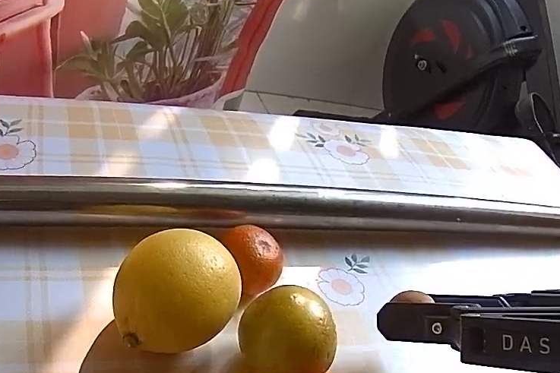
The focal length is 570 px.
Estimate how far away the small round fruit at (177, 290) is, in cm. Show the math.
True size ≈ 5.6 cm
Endpoints: (113, 290), (240, 290)
Apparent size = 240 − 113 = 127 px
Distance from the camera = focal length × true size / apparent size = 570 × 5.6 / 127 = 25.1 cm
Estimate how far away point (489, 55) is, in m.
1.074
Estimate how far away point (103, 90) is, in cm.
80.2
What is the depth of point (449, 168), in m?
0.496
